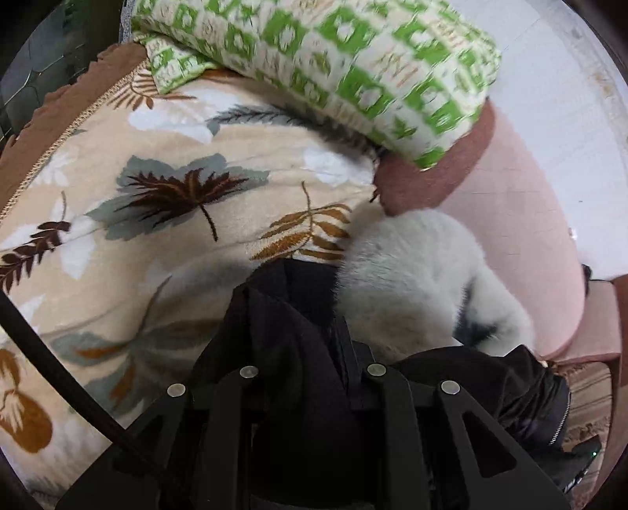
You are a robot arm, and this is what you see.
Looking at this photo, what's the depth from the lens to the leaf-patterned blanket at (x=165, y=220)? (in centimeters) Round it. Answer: The camera is 19 centimeters from the leaf-patterned blanket at (x=165, y=220).
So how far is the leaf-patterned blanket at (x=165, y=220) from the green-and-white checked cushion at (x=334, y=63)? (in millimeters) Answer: Straight line: 201 millimeters.
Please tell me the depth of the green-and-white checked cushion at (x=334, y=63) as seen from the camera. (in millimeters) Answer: The green-and-white checked cushion at (x=334, y=63) sits about 151 millimeters away.
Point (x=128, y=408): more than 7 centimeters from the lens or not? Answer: Yes.
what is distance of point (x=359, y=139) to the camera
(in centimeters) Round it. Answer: Estimated at 30 centimeters.
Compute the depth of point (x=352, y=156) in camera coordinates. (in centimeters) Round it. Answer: I'd estimate 30 centimeters.
